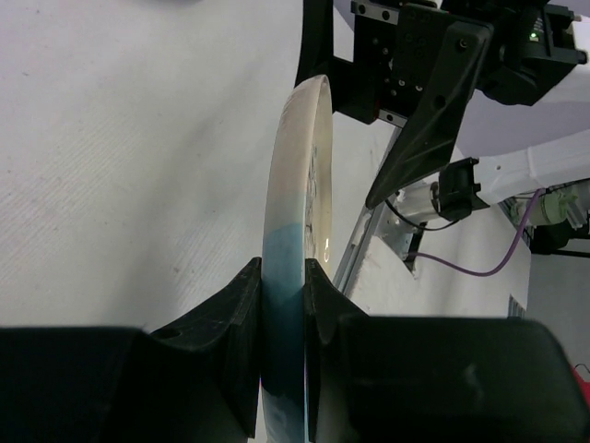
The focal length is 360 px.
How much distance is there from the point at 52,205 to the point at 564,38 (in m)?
0.47

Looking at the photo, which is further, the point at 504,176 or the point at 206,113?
the point at 504,176

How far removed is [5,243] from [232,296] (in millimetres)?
316

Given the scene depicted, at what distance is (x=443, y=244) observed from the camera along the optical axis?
76.9 cm

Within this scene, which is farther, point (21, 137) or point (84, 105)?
point (84, 105)

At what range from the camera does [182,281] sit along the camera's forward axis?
0.40 m

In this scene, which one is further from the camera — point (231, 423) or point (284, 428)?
point (284, 428)

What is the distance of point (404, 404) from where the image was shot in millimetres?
30

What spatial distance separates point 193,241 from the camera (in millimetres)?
419

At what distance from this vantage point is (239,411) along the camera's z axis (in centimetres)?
7.6

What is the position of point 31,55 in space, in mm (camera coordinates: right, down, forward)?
(-260, -167, 349)

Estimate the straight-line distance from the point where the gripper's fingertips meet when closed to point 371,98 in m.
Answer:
0.20

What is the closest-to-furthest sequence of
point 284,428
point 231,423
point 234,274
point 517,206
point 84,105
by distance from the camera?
point 231,423 < point 284,428 < point 84,105 < point 234,274 < point 517,206

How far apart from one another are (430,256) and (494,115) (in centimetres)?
35.6

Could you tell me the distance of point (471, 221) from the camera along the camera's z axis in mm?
873

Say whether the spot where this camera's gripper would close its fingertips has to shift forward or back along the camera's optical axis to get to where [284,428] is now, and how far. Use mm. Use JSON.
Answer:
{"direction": "back", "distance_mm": 41}

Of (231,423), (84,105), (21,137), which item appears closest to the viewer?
(231,423)

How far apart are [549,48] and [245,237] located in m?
0.36

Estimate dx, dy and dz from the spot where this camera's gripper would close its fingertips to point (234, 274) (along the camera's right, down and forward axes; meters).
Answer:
(-0.072, 0.043, 0.296)

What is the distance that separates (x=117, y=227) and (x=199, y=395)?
0.36m

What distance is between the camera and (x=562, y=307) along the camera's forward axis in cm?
146.4

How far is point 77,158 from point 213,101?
18.5cm

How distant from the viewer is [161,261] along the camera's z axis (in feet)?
1.29

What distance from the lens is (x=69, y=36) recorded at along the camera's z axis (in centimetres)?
37.4

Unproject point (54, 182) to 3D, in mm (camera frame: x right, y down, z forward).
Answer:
(-233, -42, 341)

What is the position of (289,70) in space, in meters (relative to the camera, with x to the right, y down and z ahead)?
(-0.012, -0.249, 0.576)

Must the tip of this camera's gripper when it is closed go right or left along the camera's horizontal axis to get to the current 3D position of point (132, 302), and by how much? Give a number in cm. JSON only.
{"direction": "left", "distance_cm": 16.3}
